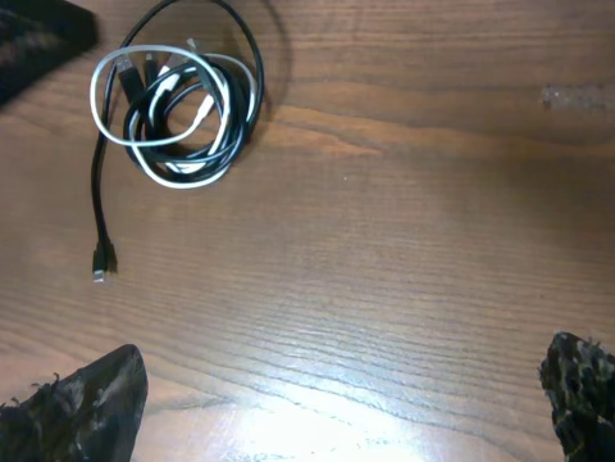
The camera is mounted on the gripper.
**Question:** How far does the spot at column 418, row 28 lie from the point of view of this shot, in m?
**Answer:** 0.282 m.

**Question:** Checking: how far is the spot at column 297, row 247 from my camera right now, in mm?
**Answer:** 288 mm.

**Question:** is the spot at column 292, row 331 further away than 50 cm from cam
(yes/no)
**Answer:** No.

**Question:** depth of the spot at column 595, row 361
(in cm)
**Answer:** 7.2 cm.

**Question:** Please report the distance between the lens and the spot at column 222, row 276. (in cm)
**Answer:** 30.2 cm.

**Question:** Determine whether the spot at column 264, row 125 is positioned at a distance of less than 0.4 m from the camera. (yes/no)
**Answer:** Yes.

